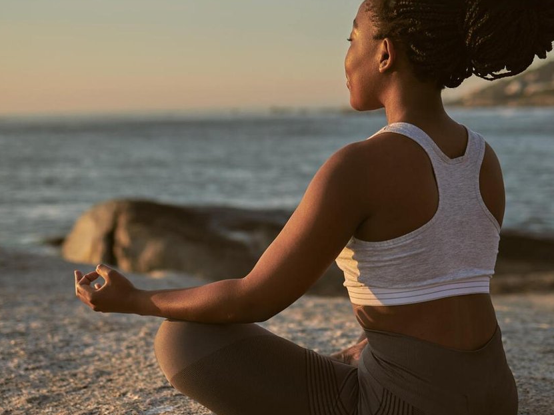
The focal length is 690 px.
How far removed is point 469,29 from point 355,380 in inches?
46.9

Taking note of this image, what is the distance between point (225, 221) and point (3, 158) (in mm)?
32096

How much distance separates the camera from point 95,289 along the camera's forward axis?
2398 mm

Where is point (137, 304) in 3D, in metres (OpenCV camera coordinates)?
(-0.47, 0.33, 2.39)

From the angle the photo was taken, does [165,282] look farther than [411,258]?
Yes

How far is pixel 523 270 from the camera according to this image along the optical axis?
31.9 feet

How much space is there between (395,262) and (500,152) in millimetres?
40592

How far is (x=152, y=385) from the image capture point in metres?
3.69

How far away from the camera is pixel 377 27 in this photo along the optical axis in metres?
2.24

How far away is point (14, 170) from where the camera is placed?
30.2 metres

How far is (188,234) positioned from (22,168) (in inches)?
941

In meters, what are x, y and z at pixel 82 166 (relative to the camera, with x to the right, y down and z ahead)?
(-9.44, -2.01, 33.89)

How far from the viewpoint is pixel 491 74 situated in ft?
7.23

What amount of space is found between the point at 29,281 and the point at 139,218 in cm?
270

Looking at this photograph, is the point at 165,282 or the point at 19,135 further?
the point at 19,135

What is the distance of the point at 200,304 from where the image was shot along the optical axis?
7.41ft

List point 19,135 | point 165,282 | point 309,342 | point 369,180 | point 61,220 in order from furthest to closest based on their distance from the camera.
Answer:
point 19,135
point 61,220
point 165,282
point 309,342
point 369,180

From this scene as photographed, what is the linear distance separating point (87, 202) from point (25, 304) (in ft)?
45.6

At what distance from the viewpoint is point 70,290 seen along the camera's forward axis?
693 centimetres

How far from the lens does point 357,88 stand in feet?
7.84

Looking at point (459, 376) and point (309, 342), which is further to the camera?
point (309, 342)

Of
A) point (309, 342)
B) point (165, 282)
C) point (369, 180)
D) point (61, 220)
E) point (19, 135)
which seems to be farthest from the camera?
point (19, 135)

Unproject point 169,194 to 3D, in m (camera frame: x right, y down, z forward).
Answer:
(-3.52, -0.44, 22.89)
